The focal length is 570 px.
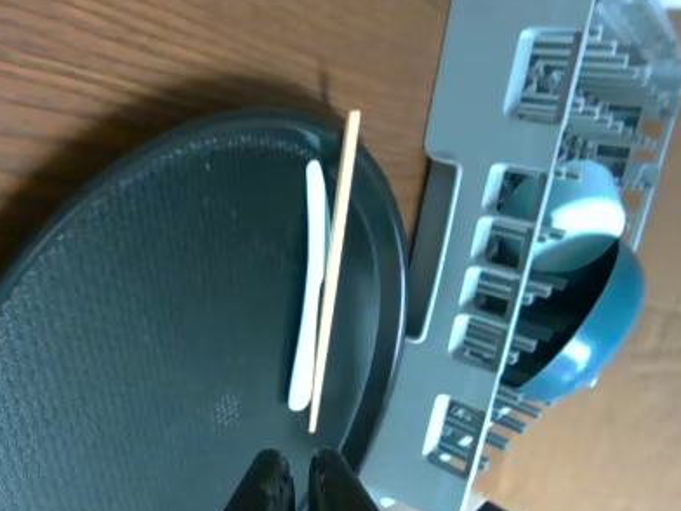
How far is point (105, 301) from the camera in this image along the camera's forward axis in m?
0.25

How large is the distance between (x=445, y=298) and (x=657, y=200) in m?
0.53

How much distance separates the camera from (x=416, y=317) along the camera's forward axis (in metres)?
0.47

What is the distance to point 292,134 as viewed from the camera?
1.040 feet

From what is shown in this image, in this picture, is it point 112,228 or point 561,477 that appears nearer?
point 112,228

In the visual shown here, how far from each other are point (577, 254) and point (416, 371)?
0.21 metres

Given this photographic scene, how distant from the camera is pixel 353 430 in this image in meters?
0.47

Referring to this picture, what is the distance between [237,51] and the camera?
0.928 ft

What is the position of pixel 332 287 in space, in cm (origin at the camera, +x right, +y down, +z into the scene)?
(-0.6, 2.1, 37.1)

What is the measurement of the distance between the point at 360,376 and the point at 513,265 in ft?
0.51

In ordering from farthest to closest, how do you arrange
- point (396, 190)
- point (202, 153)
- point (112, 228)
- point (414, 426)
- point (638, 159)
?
point (638, 159), point (414, 426), point (396, 190), point (202, 153), point (112, 228)

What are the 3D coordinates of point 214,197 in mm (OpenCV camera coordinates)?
(-66, -30, 290)

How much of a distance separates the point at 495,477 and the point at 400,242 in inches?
27.47

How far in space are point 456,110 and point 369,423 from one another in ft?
0.86

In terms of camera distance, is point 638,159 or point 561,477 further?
point 561,477

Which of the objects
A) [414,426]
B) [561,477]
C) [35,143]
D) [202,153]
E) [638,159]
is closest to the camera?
[35,143]

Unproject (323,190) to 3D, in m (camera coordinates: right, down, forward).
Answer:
(-0.011, -0.040, 0.352)

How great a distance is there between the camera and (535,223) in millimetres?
417

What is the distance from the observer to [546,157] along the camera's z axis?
41.0 centimetres

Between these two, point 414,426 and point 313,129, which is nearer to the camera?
point 313,129

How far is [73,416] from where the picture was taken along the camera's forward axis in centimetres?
25.3

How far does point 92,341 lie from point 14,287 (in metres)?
0.06

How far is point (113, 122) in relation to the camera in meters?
0.24
